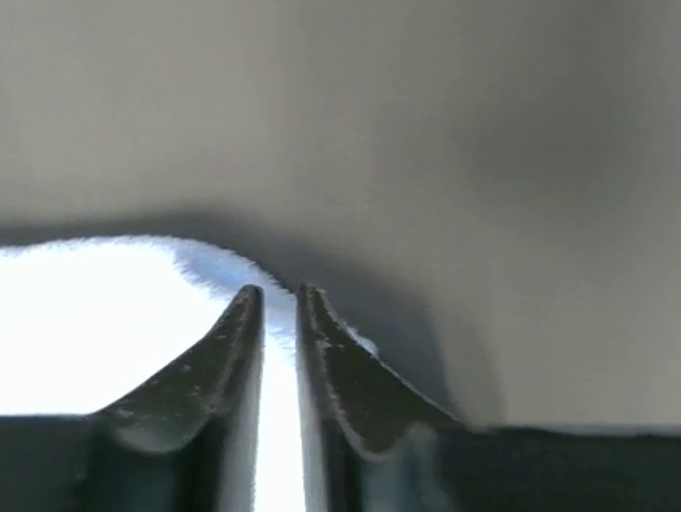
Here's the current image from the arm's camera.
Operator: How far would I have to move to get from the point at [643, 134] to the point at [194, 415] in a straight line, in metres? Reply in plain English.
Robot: From the point at [643, 134] to the point at [194, 415] it is 0.121 m.
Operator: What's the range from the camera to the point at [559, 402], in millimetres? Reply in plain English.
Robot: Relative to the camera, the point at [559, 402] sits at a depth of 185 mm.
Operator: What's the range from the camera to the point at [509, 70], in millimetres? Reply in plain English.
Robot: The range from the camera to the point at [509, 70] is 153 mm.
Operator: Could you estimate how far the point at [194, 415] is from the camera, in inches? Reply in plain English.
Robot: The distance from the camera to the point at [194, 415] is 3.0 in.
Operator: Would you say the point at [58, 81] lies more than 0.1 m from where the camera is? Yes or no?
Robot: Yes
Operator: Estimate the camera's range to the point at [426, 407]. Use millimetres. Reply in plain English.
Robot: The point at [426, 407] appears at a camera distance of 83 mm.
